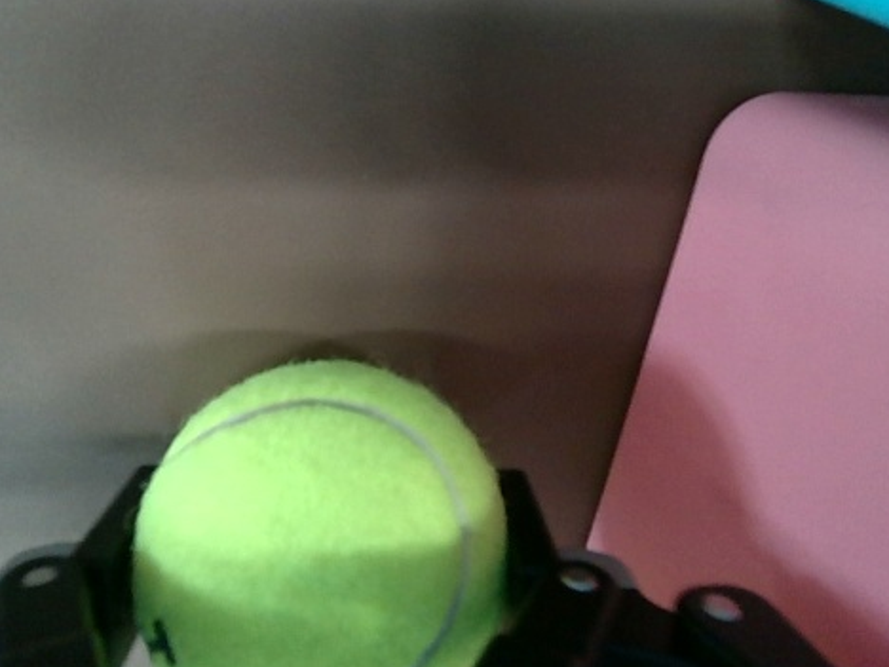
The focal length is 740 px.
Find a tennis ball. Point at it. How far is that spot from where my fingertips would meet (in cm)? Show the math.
Where the fingertips would meet: at (336, 502), depth: about 16.4 cm
Tennis ball: at (323, 517), depth: about 11.2 cm
Ahead = object depth - fingertip depth = 11.2 - 16.4 = -5.2 cm
Right of the fingertips: about 0.2 cm
Down from the fingertips: about -1.6 cm
Straight-line distance = sqrt(ahead^2 + right^2 + down^2) = sqrt((-5.2)^2 + 0.2^2 + (-1.6)^2) = 5.4 cm
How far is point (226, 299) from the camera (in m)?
0.14
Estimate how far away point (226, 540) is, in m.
0.11
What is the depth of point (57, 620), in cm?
10.0
